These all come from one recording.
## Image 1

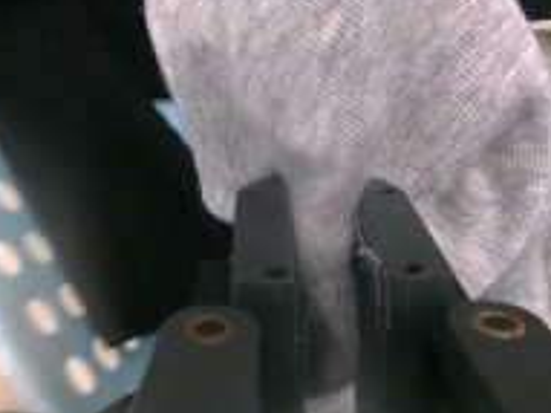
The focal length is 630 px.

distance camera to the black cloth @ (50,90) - 0.175 m
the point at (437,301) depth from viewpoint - 0.078 m
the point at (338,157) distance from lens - 0.096 m
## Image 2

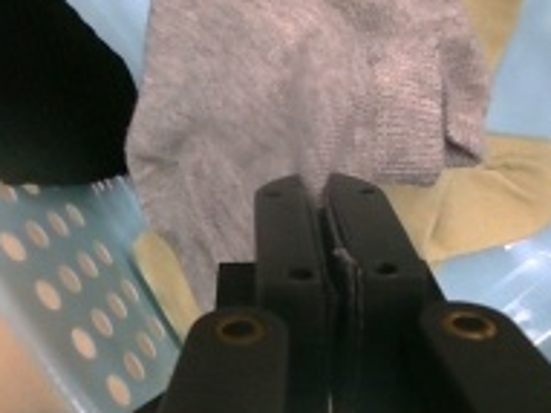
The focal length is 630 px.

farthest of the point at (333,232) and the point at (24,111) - The point at (24,111)
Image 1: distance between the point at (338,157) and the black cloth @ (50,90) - 0.111 m
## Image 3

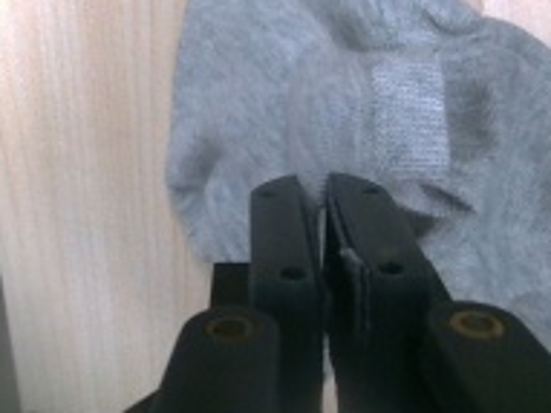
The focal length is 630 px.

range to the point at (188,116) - 0.171 m
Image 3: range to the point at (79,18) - 0.184 m
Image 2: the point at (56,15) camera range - 0.202 m
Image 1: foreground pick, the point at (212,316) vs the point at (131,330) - The point at (212,316)
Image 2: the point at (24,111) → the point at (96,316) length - 0.065 m
